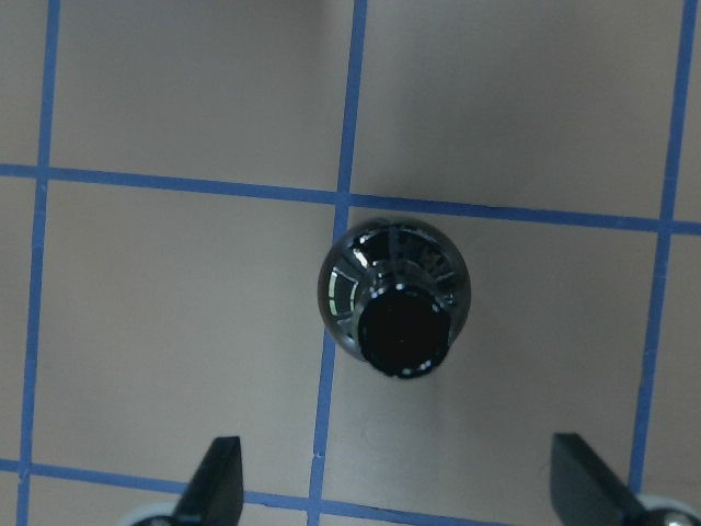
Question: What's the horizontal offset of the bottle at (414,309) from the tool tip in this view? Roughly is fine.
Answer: right 4 mm

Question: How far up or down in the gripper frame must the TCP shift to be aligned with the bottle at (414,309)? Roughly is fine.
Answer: up 48 mm

